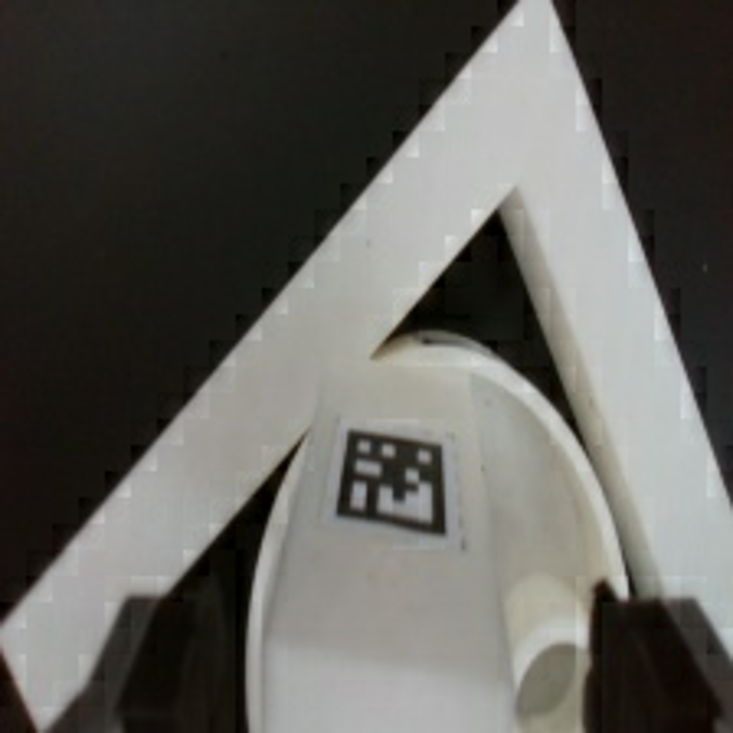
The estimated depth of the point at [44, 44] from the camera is 157 mm.
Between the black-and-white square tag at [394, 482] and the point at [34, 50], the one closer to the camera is the black-and-white square tag at [394, 482].
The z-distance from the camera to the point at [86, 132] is 158 mm.
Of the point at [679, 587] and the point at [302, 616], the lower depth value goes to the point at [302, 616].
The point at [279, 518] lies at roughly 133 mm from the camera.
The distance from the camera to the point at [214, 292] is 161 mm.
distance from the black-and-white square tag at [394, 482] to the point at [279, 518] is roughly 45 mm
